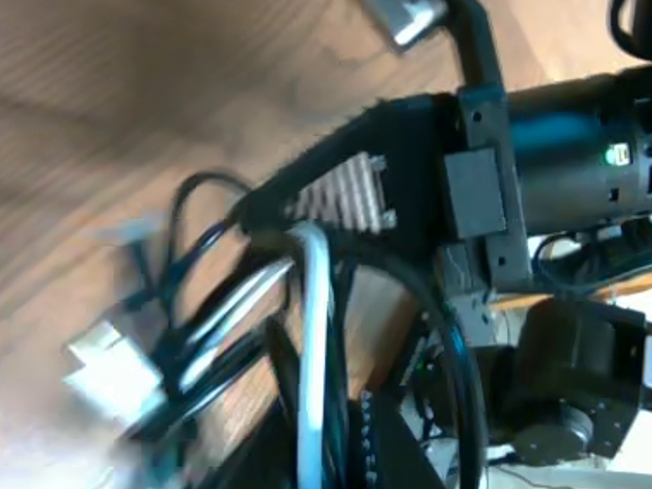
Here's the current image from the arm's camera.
Looking at this photo, what's the depth of the spot at x=413, y=112 (cm)? Leave out the unit. -> 18.5
Depth ordering question: the spot at x=499, y=333 in front of the spot at x=109, y=100 relative to the camera? -> Nope
What's the distance from my viewpoint to the spot at x=410, y=107 (cm)? Leave out the unit. -> 18.6
